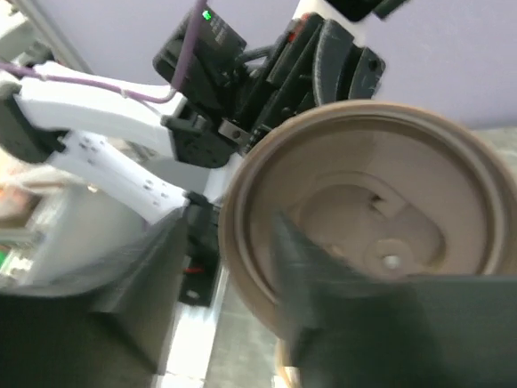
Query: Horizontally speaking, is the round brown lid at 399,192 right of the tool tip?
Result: yes
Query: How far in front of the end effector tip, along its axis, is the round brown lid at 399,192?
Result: Around 0.006 m forward.
